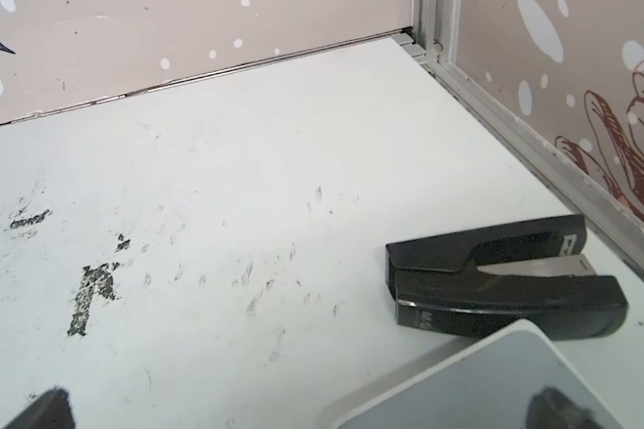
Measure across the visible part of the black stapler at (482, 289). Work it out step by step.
True size ≈ 9.4 cm
Edge pixels: (394, 302), (595, 273)
Apparent size = sqrt((595 - 394)^2 + (302 - 273)^2) = 203 px
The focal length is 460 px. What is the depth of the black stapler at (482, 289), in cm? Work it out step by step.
Depth = focal length * true size / apparent size = 460 * 9.4 / 203 = 21.3 cm
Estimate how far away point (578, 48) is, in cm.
34.5
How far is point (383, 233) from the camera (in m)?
0.280
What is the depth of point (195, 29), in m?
0.479
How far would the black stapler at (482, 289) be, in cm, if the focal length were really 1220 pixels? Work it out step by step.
Depth = focal length * true size / apparent size = 1220 * 9.4 / 203 = 56.5 cm
